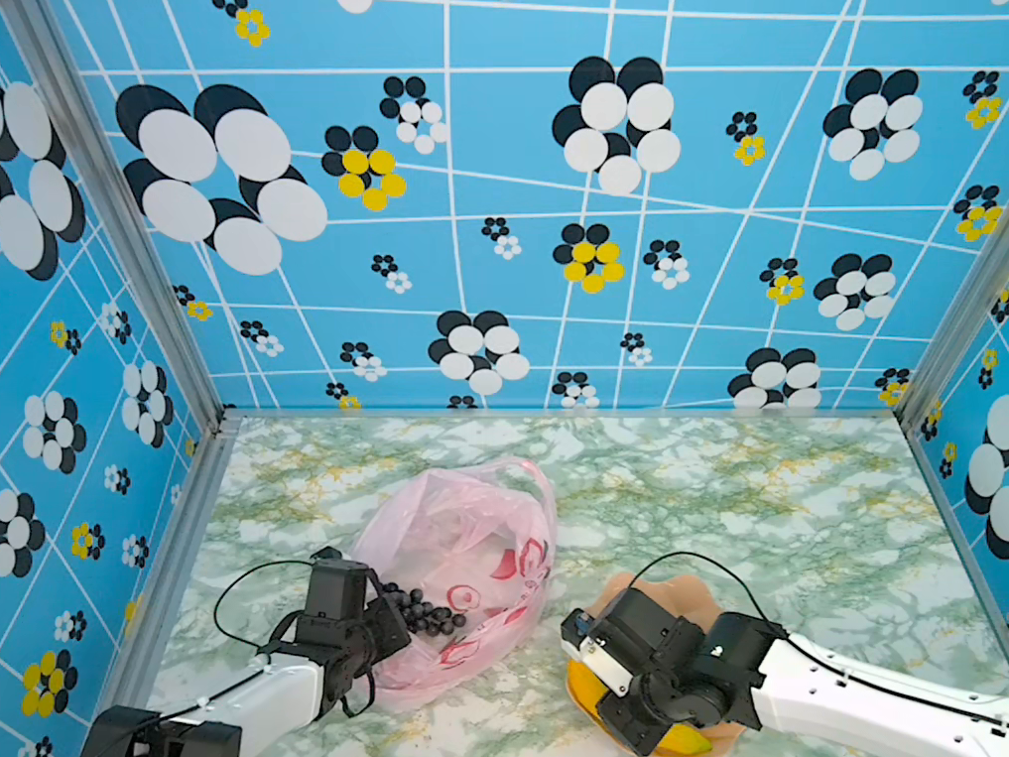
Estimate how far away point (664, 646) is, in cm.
62.9
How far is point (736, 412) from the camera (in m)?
1.269
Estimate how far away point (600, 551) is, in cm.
105.8
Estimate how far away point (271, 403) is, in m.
1.258
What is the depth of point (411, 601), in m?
0.961
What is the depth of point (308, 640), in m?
0.729
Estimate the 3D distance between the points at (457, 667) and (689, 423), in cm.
59.4
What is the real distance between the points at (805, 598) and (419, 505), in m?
0.544
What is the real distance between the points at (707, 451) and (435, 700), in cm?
58.4
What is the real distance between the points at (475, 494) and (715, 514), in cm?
37.4
